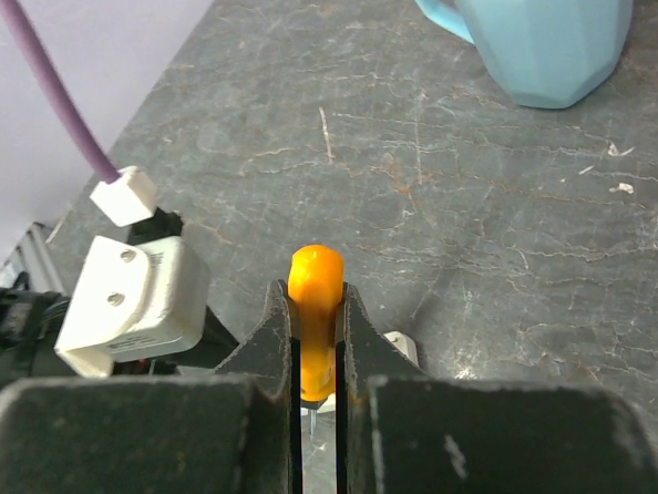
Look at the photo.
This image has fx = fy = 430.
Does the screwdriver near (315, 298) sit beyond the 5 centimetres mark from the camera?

Yep.

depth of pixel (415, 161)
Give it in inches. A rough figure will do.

~13 inches.

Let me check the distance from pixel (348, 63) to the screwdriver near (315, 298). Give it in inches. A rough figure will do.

~13 inches.

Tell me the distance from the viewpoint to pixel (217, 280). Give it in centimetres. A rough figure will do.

~39 centimetres.

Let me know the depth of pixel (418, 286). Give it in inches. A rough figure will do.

~11 inches.

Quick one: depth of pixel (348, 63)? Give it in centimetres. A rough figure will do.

~40 centimetres.

